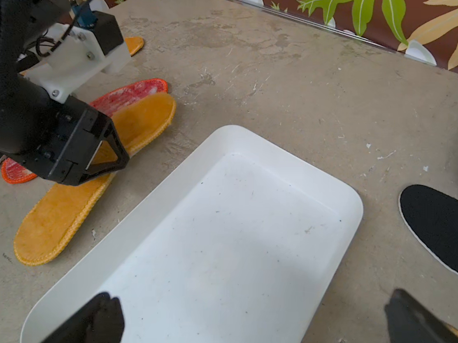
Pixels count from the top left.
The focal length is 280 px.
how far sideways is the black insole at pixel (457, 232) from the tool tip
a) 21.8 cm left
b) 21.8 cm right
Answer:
b)
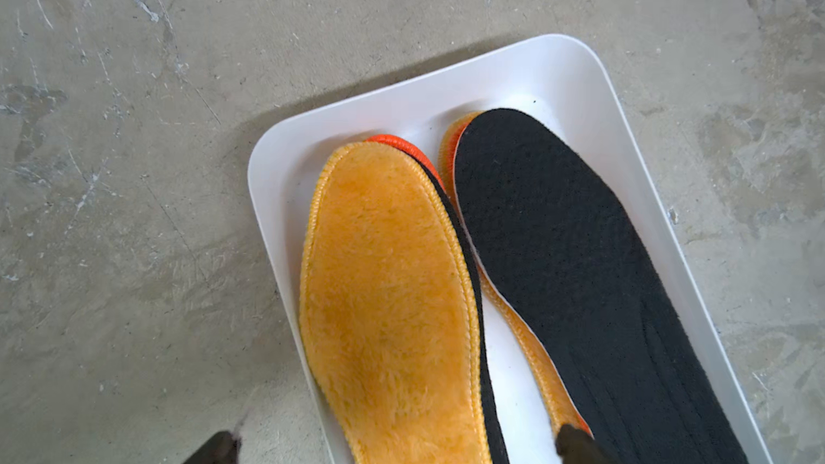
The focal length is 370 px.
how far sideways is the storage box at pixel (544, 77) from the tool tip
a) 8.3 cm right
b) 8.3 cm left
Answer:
a)
